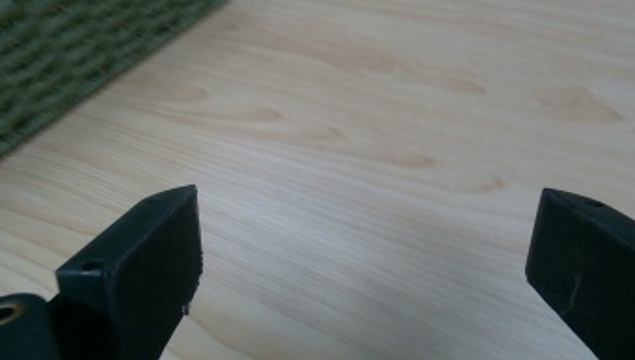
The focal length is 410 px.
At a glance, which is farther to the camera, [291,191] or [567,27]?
[567,27]

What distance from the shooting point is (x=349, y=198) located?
186 millimetres

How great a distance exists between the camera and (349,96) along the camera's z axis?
226mm

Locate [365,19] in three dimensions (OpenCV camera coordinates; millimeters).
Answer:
(32, -106, 269)

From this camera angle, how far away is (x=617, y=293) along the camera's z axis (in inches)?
2.75

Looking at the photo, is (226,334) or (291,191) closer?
(226,334)

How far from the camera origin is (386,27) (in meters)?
0.26

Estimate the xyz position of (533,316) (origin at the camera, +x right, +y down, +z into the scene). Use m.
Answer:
(0.081, 0.051, 0.149)

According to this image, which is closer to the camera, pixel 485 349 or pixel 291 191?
pixel 485 349

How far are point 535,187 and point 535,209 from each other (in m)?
0.01

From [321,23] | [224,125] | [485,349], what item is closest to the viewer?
[485,349]

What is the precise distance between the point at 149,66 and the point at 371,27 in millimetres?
143

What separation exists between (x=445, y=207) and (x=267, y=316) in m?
0.09

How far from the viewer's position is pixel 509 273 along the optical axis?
6.27 inches

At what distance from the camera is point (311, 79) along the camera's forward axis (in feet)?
0.78

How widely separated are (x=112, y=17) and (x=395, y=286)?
21.2 cm

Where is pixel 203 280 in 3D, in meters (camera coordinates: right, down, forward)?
(-0.047, 0.042, 0.168)

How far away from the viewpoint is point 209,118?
22.5cm

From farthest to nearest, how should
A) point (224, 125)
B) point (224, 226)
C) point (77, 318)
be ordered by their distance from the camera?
point (224, 125) > point (224, 226) > point (77, 318)

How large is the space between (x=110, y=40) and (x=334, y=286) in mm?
192

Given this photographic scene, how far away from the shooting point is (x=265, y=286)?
0.540 ft

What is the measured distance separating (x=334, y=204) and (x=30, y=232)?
0.14m

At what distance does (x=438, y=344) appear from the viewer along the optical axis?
14.6cm
